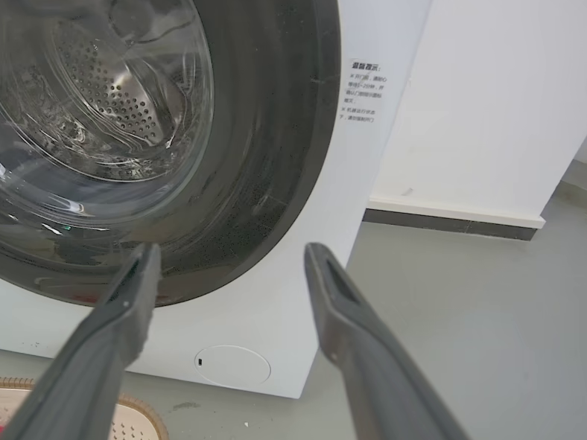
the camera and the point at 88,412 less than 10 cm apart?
yes
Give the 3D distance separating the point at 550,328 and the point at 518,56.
59.3 cm
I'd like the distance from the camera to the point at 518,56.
91.1 cm
